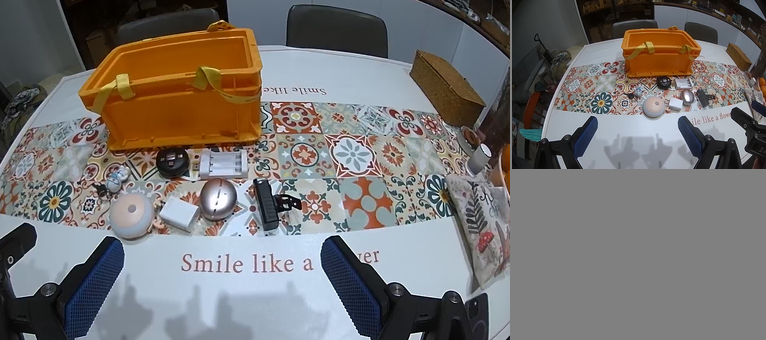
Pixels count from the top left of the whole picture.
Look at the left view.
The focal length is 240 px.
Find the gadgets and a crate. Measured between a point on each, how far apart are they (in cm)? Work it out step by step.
Gadgets: at (217, 199), depth ≈ 32.0 cm
Crate: at (180, 102), depth ≈ 34.8 cm
Gap in the image plane ≈ 15.3 cm
Depth gap = 34.8 - 32.0 = 2.8 cm
Total distance = √(gap in the image plane² + depth gap²) = √(15.3² + 2.8²) = 15.6 cm
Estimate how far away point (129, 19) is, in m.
1.084
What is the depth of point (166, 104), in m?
0.353
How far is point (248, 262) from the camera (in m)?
0.291
